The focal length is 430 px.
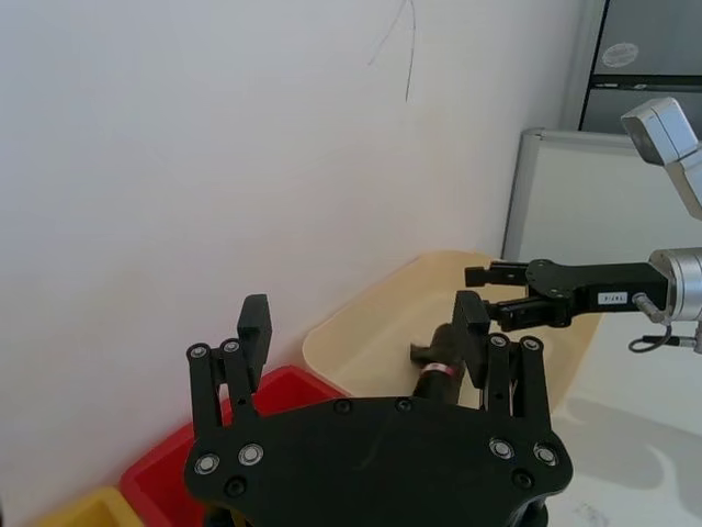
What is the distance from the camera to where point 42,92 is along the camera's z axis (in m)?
0.23

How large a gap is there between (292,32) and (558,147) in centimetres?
67.1

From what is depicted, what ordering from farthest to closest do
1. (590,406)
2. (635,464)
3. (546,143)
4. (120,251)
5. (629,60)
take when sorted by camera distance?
(629,60), (546,143), (590,406), (635,464), (120,251)

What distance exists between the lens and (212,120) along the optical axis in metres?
0.32

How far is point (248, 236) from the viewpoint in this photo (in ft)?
1.27

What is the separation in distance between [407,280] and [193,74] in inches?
17.23

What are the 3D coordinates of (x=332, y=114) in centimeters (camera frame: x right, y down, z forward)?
(-1.7, -15.0, 42.9)

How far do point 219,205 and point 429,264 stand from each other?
0.43 meters

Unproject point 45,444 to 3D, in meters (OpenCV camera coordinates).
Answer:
(-0.202, 0.119, 0.283)

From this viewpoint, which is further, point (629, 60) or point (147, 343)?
point (629, 60)

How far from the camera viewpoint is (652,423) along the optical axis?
52.7cm

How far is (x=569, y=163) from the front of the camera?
844 mm

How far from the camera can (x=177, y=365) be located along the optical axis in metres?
0.36

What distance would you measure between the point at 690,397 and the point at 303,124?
0.61 m

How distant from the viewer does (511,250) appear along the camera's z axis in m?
0.96

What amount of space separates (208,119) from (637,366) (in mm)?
664

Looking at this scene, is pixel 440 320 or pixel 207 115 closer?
pixel 207 115

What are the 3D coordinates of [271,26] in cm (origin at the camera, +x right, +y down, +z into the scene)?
(-6.2, -19.0, 34.1)

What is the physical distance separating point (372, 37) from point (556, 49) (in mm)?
674

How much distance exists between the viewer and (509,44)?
71.3 centimetres

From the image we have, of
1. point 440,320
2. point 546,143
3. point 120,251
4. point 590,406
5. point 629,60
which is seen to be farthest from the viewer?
point 629,60

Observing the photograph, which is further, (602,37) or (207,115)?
(602,37)

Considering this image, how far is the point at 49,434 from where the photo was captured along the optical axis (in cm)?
28.4
